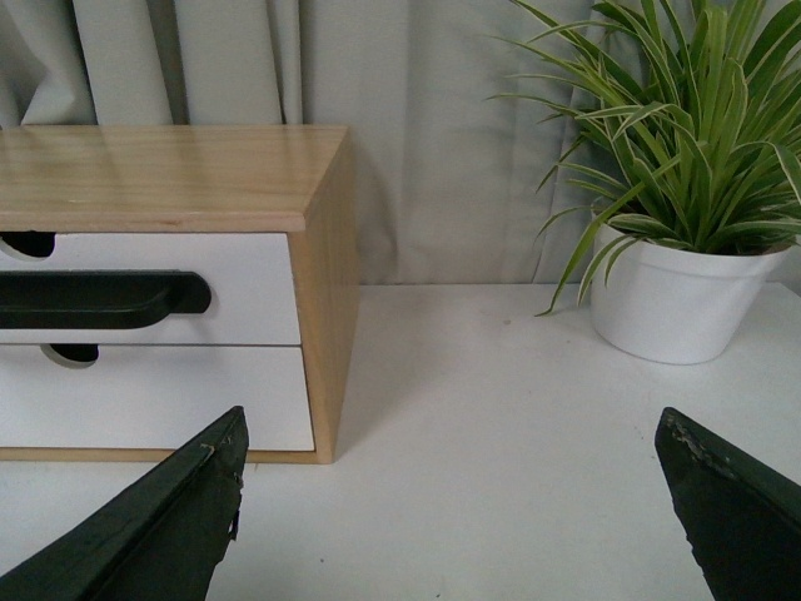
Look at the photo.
Looking at the image, is the drawer seen at (145, 397) situated on the gripper's left or right?
Going by the photo, left.
fingertips to the handle seen at (38, 299), forward component along the gripper's pointing direction only?
The handle seen at (38, 299): 17.3 centimetres.
In this wrist-cam shot, is the handle seen at (38, 299) right of the fingers? Return a boolean.
false
